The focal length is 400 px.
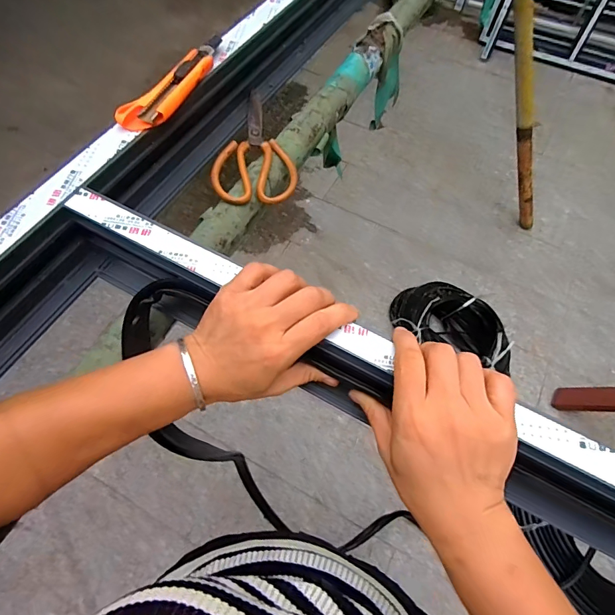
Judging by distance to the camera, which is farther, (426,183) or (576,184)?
(576,184)

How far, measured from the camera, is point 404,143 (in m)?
2.11

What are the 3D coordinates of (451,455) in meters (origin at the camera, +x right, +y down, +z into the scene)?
(0.096, 0.098, 0.264)

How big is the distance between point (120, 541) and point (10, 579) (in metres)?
0.52

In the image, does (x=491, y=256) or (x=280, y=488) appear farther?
(x=491, y=256)

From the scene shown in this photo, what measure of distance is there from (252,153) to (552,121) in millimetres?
2464

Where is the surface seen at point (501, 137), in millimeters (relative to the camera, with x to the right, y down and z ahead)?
(1025, -902, 2109)

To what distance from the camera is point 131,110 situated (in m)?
0.41

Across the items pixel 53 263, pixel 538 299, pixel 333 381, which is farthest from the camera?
pixel 538 299

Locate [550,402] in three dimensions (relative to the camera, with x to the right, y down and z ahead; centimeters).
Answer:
(90.6, 35.2, 148.2)

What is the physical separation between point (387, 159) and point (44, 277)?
1.91 m

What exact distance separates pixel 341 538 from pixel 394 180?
155.1 centimetres

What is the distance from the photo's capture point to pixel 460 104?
2352mm

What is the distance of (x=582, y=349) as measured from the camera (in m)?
1.57

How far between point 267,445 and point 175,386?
112.4cm

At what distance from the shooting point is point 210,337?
0.32 meters

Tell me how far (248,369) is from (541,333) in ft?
5.29

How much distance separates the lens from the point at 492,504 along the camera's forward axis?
0.27m

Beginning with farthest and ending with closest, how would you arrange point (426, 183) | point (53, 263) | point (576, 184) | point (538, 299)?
point (576, 184) → point (426, 183) → point (538, 299) → point (53, 263)

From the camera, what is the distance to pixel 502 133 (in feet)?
7.00

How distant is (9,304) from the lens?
1.211 feet

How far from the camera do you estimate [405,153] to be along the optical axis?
201.0 cm

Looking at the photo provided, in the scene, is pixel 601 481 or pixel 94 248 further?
pixel 94 248
